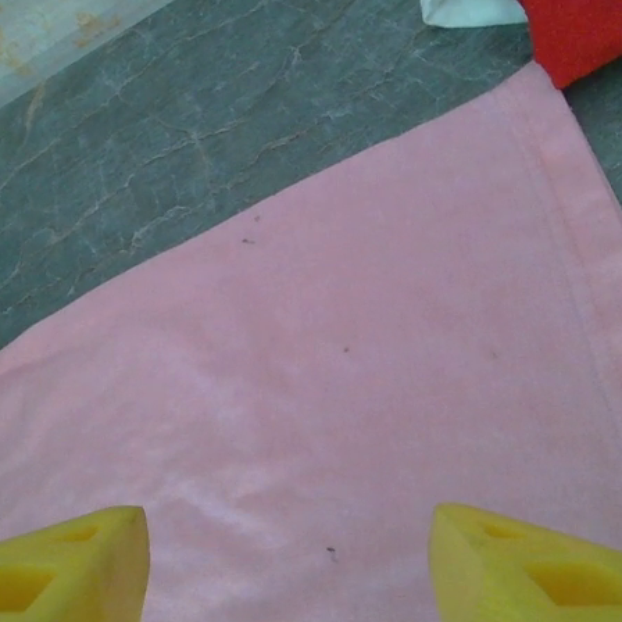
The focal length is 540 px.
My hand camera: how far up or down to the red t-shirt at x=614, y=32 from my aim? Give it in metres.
0.08 up
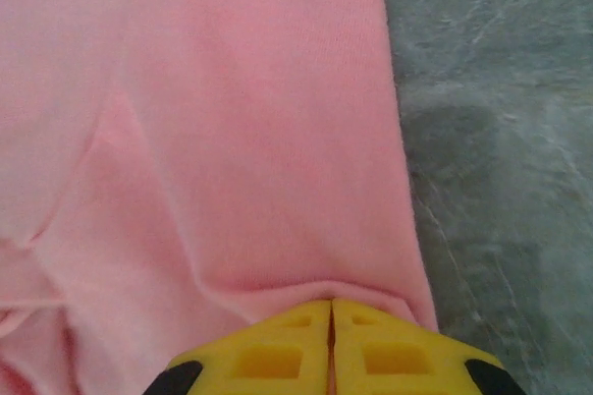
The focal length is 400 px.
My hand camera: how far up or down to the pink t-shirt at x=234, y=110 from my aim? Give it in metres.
0.04 up
